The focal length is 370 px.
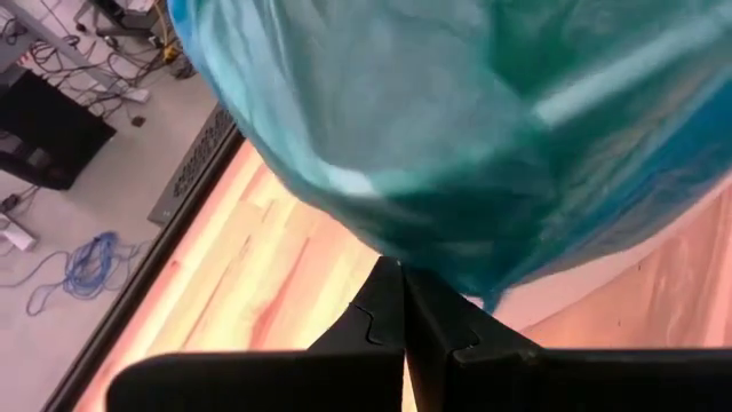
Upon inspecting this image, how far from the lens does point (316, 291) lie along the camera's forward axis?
38.7 cm

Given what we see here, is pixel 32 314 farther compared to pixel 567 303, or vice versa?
pixel 32 314

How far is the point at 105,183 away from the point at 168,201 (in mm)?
1516

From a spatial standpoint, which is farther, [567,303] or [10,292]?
[10,292]

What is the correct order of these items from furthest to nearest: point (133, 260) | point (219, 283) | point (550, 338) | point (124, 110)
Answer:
point (124, 110) → point (133, 260) → point (219, 283) → point (550, 338)

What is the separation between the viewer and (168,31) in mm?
2427

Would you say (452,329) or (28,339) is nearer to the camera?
(452,329)

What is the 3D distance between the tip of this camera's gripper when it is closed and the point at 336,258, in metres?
0.293

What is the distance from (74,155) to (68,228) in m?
0.448

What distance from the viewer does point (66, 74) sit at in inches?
86.68

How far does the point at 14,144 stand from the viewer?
1.870 meters

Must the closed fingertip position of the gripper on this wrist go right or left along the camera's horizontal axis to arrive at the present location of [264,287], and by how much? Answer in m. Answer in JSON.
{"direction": "left", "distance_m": 0.126}

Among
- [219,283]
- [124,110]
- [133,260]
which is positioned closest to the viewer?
[219,283]

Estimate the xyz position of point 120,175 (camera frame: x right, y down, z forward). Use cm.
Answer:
(-133.4, -18.5, 197.2)

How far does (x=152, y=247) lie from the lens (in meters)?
0.468

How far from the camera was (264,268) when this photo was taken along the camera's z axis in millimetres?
422

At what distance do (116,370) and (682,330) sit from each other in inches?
21.93

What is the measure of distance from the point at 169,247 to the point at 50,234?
6.732 ft

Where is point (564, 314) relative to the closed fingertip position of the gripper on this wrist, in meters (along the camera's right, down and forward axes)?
(0.149, 0.066, 0.191)

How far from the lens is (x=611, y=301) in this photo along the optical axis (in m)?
0.294

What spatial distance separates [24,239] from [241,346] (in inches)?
92.28

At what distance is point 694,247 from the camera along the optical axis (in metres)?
0.291

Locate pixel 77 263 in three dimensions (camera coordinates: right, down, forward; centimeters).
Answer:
(-140.7, 25.8, 176.6)

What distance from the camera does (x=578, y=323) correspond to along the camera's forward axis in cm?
29.5

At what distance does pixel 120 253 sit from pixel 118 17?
1802mm

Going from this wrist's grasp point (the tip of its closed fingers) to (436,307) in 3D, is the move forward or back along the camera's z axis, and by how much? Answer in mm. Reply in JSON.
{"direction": "back", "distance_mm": 37}

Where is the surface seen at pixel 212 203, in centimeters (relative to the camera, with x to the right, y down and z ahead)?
(-21.2, -1.0, 50.0)
